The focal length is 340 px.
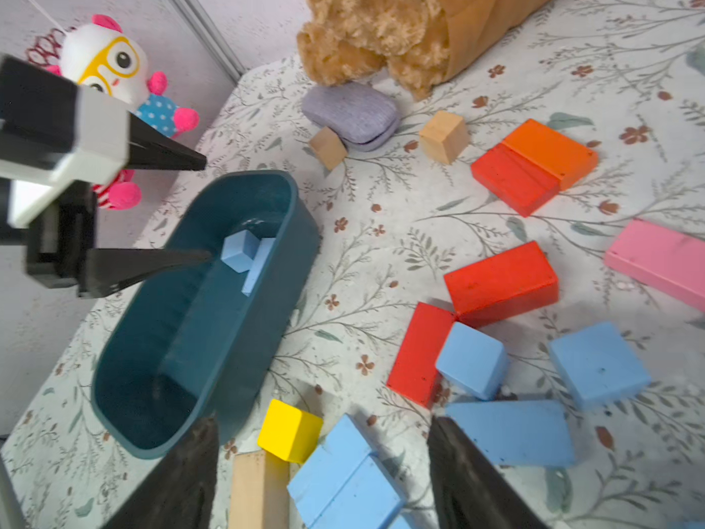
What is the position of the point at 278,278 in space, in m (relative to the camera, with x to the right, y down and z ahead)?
(-0.063, 0.010, 0.283)

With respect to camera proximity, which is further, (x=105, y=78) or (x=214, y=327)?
(x=105, y=78)

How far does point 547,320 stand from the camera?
22.8 centimetres

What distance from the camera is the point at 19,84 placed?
0.405 feet

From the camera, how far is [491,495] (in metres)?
0.07

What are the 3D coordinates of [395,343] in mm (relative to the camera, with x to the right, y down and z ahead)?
(31, 54, 263)

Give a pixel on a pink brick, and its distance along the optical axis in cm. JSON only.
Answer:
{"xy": [690, 270], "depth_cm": 19.6}

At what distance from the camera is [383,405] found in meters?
0.25

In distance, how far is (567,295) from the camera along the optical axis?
0.23 metres

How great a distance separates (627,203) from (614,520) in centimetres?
17.1

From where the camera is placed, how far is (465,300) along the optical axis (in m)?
0.23

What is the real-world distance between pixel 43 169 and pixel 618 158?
0.35 m

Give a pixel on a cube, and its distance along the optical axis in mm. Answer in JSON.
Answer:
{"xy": [239, 256], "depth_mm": 348}

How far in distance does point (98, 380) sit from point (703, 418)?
1.371 ft

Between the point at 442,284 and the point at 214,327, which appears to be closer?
the point at 442,284

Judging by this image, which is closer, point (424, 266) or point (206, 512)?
point (206, 512)

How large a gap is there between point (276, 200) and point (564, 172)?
0.843 feet

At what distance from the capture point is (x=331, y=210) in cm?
36.0

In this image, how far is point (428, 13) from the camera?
0.30 m
